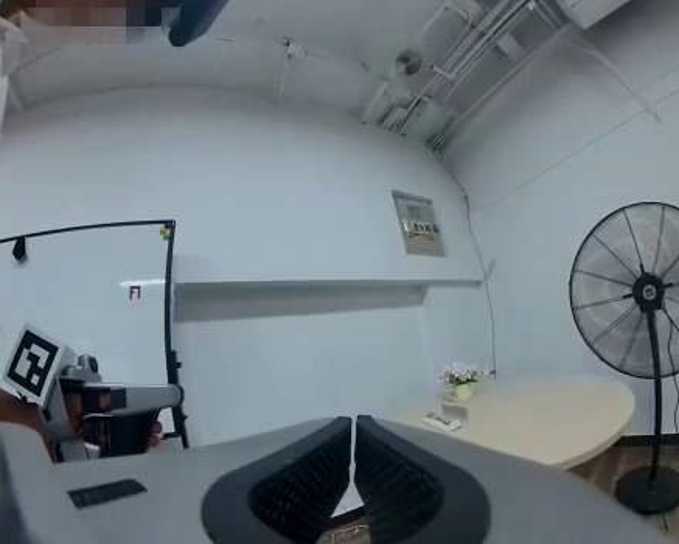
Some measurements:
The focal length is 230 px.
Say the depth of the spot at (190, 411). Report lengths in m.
0.95 meters
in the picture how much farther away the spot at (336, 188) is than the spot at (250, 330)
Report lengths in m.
0.41 meters
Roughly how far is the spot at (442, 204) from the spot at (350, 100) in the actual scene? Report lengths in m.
1.29 meters
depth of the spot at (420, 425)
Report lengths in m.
0.71 meters
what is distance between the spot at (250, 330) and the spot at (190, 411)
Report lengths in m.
0.52 meters
